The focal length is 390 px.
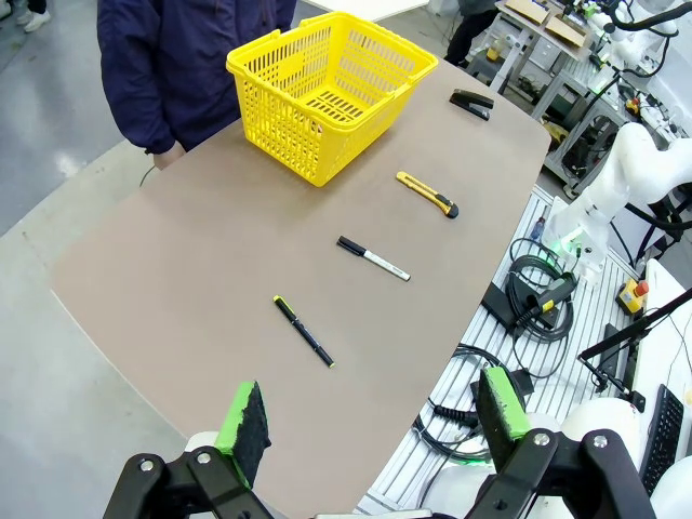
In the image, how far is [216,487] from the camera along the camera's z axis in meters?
0.08

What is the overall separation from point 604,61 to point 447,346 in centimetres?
256.3

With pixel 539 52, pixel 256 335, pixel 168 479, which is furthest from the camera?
pixel 539 52

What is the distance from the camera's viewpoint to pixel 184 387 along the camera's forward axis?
0.49m

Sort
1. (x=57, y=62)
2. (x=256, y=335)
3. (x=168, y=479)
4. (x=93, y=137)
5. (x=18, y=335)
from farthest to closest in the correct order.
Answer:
(x=57, y=62) → (x=93, y=137) → (x=18, y=335) → (x=256, y=335) → (x=168, y=479)

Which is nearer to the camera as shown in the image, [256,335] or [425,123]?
[256,335]

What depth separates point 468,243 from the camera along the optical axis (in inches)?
28.76

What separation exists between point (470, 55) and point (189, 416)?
3.04 m

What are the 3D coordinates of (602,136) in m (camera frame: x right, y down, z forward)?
(1.834, -0.891, 2.253)

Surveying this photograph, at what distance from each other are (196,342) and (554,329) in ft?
2.60

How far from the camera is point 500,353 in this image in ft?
2.60

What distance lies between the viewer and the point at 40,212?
1.44 meters

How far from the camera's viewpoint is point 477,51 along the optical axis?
252.3cm

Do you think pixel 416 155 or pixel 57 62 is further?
pixel 57 62

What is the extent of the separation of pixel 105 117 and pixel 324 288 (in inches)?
79.01

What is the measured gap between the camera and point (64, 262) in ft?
1.72

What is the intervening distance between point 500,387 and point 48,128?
99.26 inches

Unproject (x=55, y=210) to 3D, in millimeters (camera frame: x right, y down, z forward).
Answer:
(-1347, -242, 1464)

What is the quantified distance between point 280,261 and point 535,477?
1.857 feet

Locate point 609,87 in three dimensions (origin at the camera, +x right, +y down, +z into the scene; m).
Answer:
(1.575, -1.042, 1.780)

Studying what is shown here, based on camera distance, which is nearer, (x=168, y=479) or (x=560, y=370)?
(x=168, y=479)

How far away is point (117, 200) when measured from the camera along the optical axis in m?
1.57

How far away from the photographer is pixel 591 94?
183.3 cm
